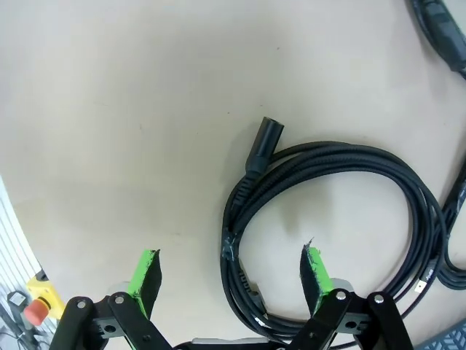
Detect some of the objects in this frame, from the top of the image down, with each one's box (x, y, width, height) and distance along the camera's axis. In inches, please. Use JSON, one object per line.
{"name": "black cable connector", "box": [245, 117, 39, 59], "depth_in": 5.7}
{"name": "coiled black cable", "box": [221, 141, 226, 201], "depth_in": 6.1}
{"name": "black cable connector", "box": [414, 257, 24, 36], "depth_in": 6.5}
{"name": "black cable connector", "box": [239, 268, 27, 47], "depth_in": 7.2}
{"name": "red emergency stop button", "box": [24, 299, 26, 27], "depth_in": 11.7}

